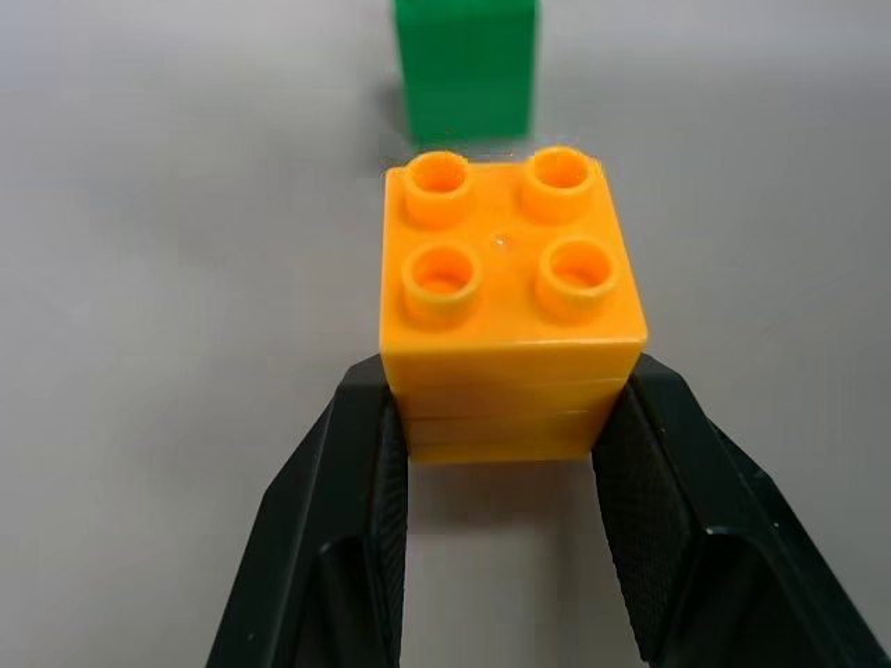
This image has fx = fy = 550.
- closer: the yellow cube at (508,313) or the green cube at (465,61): yellow cube
